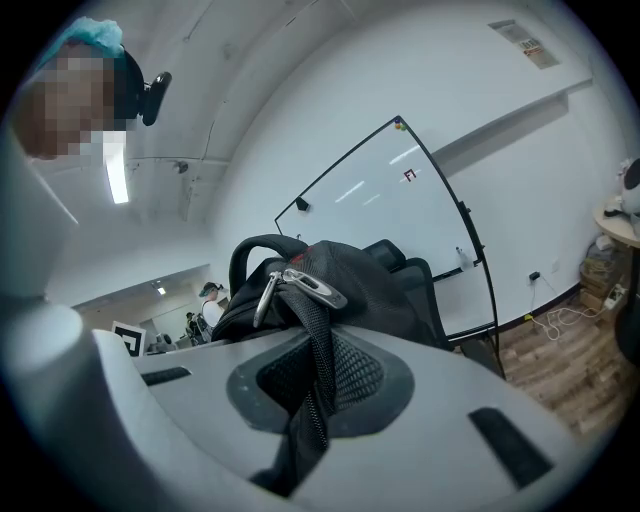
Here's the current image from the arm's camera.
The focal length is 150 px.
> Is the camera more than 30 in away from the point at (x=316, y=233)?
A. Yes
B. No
A
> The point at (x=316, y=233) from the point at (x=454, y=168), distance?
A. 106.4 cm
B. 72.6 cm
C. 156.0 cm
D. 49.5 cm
A
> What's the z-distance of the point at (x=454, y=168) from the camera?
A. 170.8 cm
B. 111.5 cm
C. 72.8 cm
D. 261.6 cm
C
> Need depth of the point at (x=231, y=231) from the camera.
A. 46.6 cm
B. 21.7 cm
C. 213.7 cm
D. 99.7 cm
C
